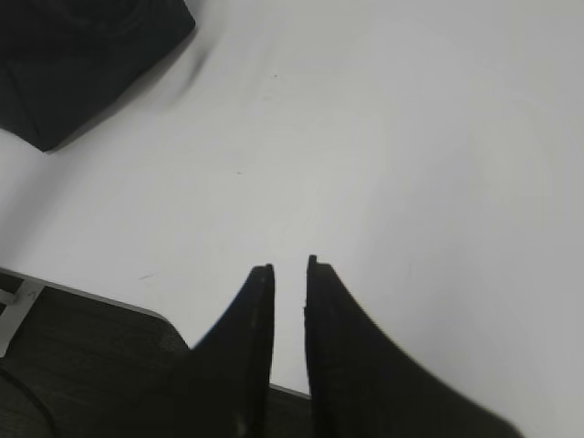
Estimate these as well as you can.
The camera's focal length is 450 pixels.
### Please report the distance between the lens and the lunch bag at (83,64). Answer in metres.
roughly 0.404 metres

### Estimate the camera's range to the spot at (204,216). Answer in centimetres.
roughly 38.8 centimetres

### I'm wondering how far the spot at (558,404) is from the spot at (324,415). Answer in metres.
roughly 0.274 metres

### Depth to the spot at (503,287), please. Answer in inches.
roughly 13.2 inches

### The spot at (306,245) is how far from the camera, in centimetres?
roughly 36.6 centimetres

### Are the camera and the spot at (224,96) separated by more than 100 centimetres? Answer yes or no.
no

